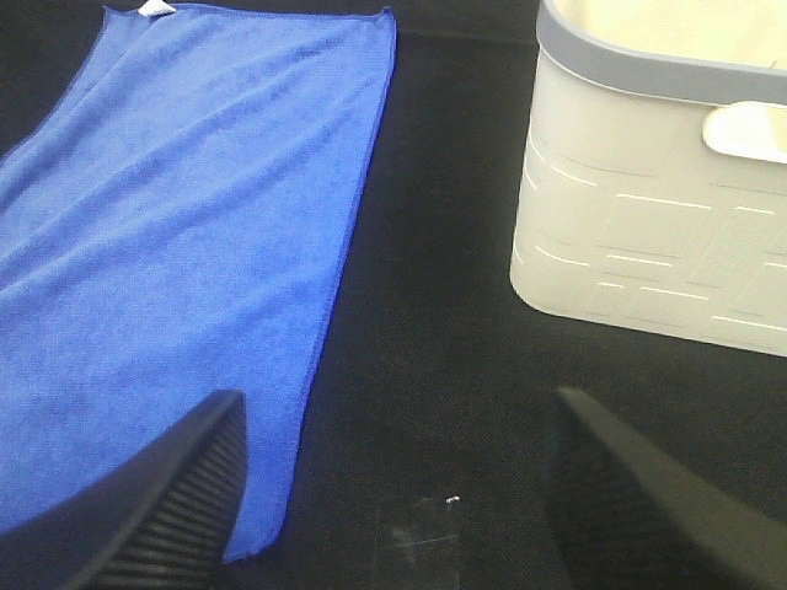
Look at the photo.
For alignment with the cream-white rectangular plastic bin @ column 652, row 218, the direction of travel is right.
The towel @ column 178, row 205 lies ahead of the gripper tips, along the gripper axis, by 371 millimetres.
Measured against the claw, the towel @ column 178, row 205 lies left.
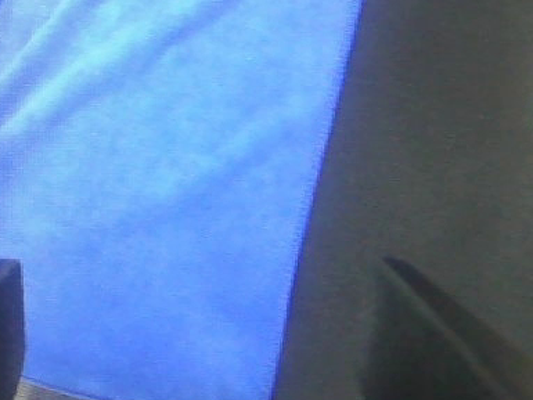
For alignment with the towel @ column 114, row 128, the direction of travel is left.
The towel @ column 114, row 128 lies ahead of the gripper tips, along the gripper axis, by 350 millimetres.
